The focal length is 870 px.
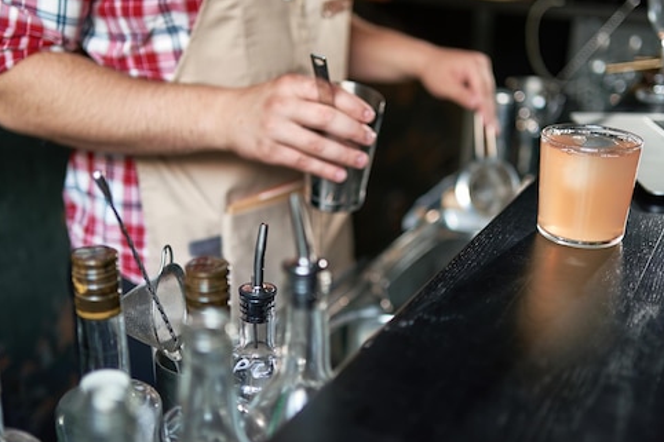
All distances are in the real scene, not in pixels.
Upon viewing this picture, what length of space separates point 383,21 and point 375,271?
198 centimetres

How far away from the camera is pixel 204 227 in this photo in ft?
4.22

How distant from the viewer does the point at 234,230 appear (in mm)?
1285

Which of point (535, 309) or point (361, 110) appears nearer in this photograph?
point (535, 309)

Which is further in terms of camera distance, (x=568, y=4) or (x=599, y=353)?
(x=568, y=4)

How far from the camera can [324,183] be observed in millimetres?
1174

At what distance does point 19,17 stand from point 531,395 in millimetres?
851

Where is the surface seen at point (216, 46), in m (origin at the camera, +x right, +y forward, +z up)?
(-0.16, 1.23, 0.25)

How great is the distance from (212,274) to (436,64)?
1087 mm

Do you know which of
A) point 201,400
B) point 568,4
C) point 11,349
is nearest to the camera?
point 201,400

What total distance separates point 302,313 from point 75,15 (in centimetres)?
76

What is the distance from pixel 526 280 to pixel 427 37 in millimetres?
3175

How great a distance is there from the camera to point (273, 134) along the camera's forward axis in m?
1.08

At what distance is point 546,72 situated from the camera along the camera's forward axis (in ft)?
12.5

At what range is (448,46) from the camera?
392 cm

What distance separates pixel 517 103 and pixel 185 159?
3.19ft

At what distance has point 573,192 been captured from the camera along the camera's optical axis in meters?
0.79

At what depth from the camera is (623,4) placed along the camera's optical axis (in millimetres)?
3258

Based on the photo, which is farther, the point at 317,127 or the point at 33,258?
the point at 33,258

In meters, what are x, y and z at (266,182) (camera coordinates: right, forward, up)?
(-0.10, 1.35, 0.06)

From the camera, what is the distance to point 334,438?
497mm

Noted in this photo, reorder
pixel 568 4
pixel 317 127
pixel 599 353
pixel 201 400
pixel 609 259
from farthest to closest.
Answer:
pixel 568 4 → pixel 317 127 → pixel 609 259 → pixel 599 353 → pixel 201 400

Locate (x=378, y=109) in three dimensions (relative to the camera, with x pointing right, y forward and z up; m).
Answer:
(0.06, 1.16, 0.15)
